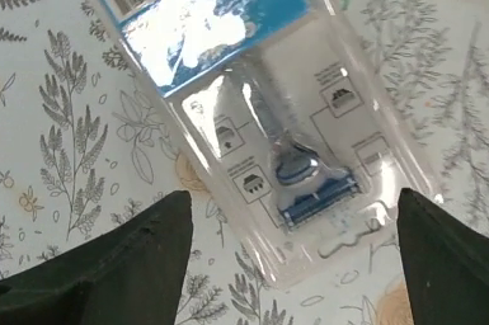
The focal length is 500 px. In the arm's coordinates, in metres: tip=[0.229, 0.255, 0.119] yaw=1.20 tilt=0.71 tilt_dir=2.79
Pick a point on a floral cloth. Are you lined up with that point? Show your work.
Floral cloth: at (464, 33)
Where the gripper would land, going straight down: (300, 144)
Offset right in the image: about 0.079 m
Offset up in the image: about 0.053 m
Image right, in the arm's axes = (cos(yaw), sin(yaw)) = (cos(1.20), sin(1.20)) = (0.362, 0.932)
Image up, in the arm's axes = (-sin(yaw), cos(yaw)) = (-0.932, 0.362)
Move = offset right * image right + offset up * image up = 0.079 * (0.362, 0.932) + 0.053 * (-0.932, 0.362) = (-0.021, 0.093) m
Goal = tip + move = (0.229, 0.255) + (-0.021, 0.093) = (0.208, 0.348) m
Distance to move = sqrt((-0.021)^2 + 0.093^2) = 0.095 m
Lined up (within 0.02 m)? 0.095 >= 0.02, so no
